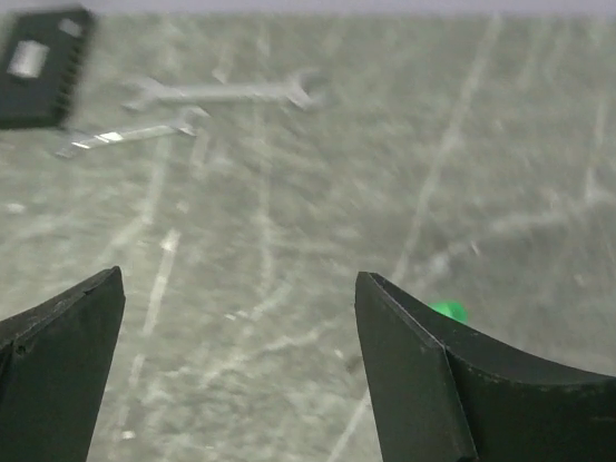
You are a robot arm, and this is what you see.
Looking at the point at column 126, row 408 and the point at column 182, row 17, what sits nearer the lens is the point at column 126, row 408.
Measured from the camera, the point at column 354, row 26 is 0.514 m away.
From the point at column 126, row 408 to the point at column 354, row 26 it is 0.431 m.
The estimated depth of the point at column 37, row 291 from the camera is 0.425 m.
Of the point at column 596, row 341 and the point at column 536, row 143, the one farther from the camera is the point at column 536, row 143.
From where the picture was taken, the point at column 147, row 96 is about 0.498 m away.
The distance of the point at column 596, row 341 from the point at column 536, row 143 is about 0.171 m.
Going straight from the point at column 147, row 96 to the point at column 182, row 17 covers 0.119 m.
